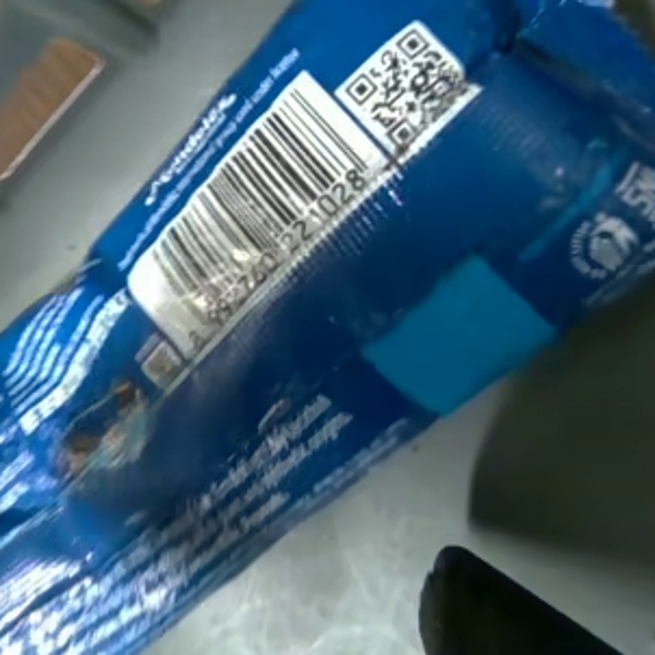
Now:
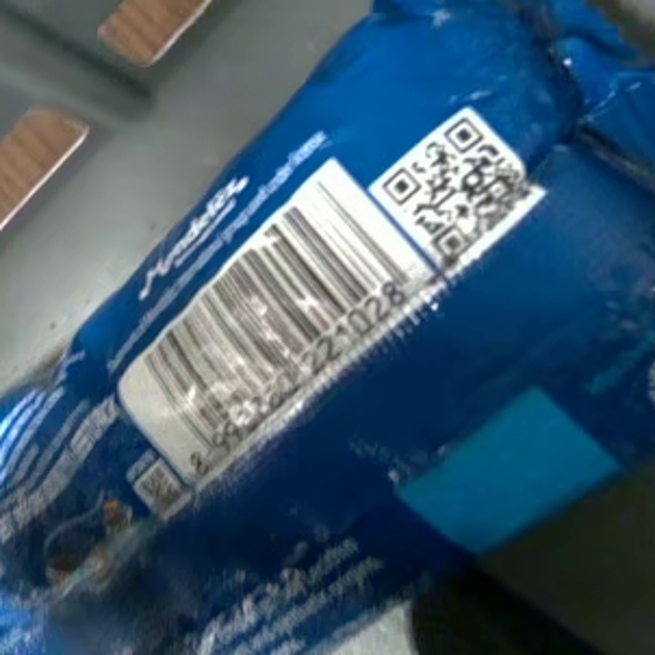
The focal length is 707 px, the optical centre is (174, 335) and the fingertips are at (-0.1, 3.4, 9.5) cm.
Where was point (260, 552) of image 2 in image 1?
[248, 413]
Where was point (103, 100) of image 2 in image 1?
[114, 34]
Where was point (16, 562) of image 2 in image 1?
[41, 449]
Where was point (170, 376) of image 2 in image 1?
[172, 265]
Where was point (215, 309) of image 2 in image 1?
[210, 204]
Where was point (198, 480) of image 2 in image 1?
[196, 354]
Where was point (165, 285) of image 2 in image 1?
[168, 190]
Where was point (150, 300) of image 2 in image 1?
[155, 204]
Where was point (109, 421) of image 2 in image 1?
[120, 310]
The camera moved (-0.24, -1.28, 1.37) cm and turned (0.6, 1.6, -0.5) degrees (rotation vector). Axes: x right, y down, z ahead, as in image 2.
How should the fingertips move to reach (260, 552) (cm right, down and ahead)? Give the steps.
In image 1: (248, 413)
Lens distortion: small
With the camera's turn undone = (248, 413) rotated by (-0.6, -1.6, 0.5) degrees = (227, 421)
Parallax in y = 421 - 552 = -131 px
Pixels from centre = 421 - 335 = 86 px
Depth = (focal length · move down - pixels from centre · move ahead) / parallax = (707 · (-1.28) - 86 · 1.37) / (-131) = (-904.96 - 117.82) / (-131) = -1022.78 / (-131) = 7.8 cm
Right of the camera = (x - centre x) · depth / focal length = (260 - 174) · 7.8 / 707 = 0.9 cm
Down from the camera = (y - centre y) · depth / focal length = (552 - 335) · 7.8 / 707 = 2.4 cm
From the fingertips = (right, down, depth) - fingertips = (0.9, 2.4, 7.8) - (-0.1, 3.4, 9.5) = (1.0, -1.0, -1.7) cm
Between the fingers? maybe
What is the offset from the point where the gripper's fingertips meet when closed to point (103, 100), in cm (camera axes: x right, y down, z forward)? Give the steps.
In image 1: (114, 34)
Lens distortion: small
With the camera's turn undone = (114, 34) rotated by (-0.6, -1.6, 0.5) degrees = (97, 41)
Parallax in y = 41 - 100 = -59 px
Pixels from centre = 41 - 335 = -294 px
Depth = (focal length · move down - pixels from centre · move ahead) / parallax = (707 · (-1.28) - (-294) · 1.37) / (-59) = (-904.96 - (-402.78)) / (-59) = -502.18 / (-59) = 8.5 cm
Right of the camera = (x - centre x) · depth / focal length = (103 - 174) · 8.5 / 707 = -0.9 cm
Down from the camera = (y - centre y) · depth / focal length = (100 - 335) · 8.5 / 707 = -2.8 cm
From the fingertips = (right, down, depth) - fingertips = (-0.9, -2.8, 8.5) - (-0.1, 3.4, 9.5) = (-0.8, -6.2, -1.0) cm
Between the fingers? no
